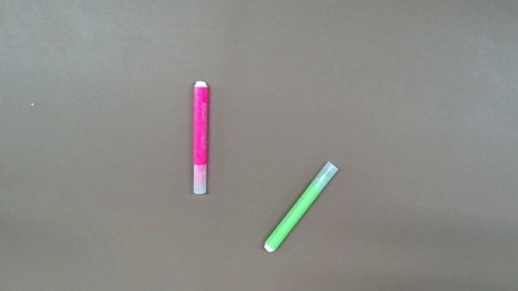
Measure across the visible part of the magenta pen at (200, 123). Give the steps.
Physical span ~ 13.2 cm
Edge pixels: (200, 82), (200, 193)
Apparent span = 193 - 82 = 111 px
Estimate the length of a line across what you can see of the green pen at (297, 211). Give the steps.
Physical span ~ 13.2 cm
Edge pixels: (267, 250), (333, 165)
Apparent span = sqrt((333 - 267)**2 + (250 - 165)**2) = 108 px
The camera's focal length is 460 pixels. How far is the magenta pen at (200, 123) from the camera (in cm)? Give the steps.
Depth = focal length * physical span / apparent span = 460 * 13.2 / 111 = 54.7 cm
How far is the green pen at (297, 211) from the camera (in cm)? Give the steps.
Depth = focal length * physical span / apparent span = 460 * 13.2 / 108 = 56.2 cm
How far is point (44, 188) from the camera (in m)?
0.573
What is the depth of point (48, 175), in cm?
57.0
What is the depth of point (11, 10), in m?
0.534
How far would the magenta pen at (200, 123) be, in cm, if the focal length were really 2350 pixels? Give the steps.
Depth = focal length * physical span / apparent span = 2350 * 13.2 / 111 = 279.5 cm
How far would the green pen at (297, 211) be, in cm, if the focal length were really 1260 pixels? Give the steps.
Depth = focal length * physical span / apparent span = 1260 * 13.2 / 108 = 154.0 cm
